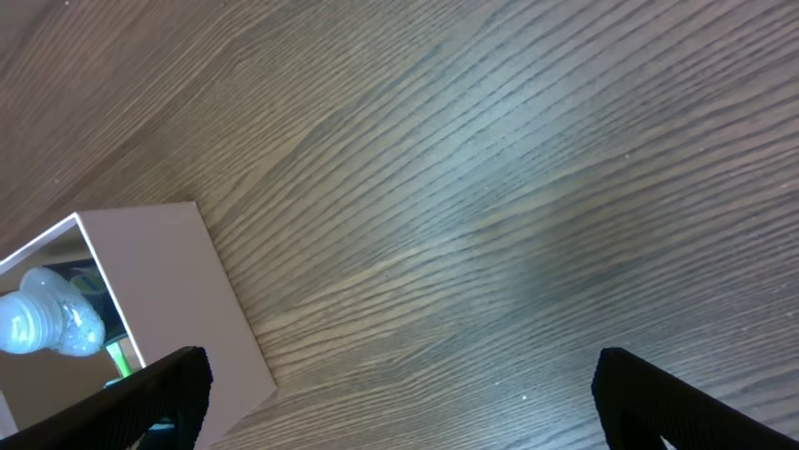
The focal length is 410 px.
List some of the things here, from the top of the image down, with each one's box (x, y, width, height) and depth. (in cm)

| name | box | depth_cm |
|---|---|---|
| white box | [0, 202, 276, 247] | 30.7 |
| clear plastic bottle | [0, 268, 105, 88] | 27.5 |

